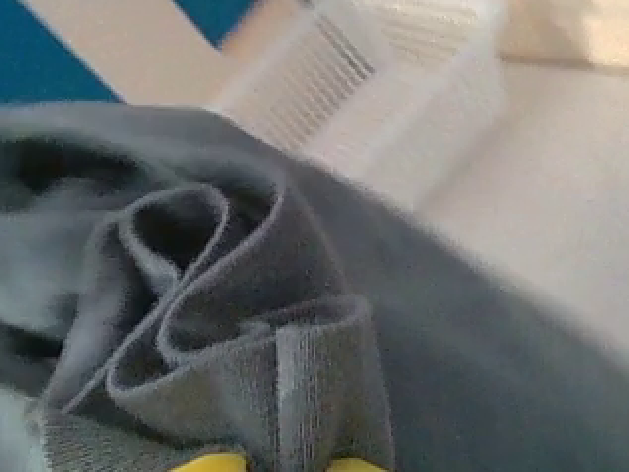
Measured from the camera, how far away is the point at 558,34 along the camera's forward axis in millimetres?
649

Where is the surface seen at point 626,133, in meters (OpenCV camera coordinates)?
(0.231, -0.076, 0.585)

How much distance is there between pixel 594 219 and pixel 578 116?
0.11 meters

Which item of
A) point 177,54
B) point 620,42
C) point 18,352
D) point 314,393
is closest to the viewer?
point 314,393

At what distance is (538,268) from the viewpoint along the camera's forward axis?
0.56 metres

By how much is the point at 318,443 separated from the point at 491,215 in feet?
1.79

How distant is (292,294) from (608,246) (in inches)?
18.41

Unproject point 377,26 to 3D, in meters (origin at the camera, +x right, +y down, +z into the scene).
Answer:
(0.064, -0.213, 0.794)

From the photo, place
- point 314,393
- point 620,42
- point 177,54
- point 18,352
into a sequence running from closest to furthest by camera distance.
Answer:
point 314,393, point 18,352, point 620,42, point 177,54

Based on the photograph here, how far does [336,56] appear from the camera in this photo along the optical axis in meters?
0.81

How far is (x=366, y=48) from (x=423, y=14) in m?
0.12

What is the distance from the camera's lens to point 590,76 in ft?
2.12

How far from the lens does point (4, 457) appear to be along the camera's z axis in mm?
172

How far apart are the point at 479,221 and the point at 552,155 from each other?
76 mm

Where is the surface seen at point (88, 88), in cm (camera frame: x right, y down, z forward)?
(-21.8, -14.2, 73.8)

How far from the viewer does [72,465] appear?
10.8 centimetres

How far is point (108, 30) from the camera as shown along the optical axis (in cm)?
73.6

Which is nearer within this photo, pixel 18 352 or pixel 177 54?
pixel 18 352

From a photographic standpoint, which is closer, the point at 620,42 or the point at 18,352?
the point at 18,352

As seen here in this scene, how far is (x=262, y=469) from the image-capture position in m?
0.09

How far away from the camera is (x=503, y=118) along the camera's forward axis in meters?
0.67
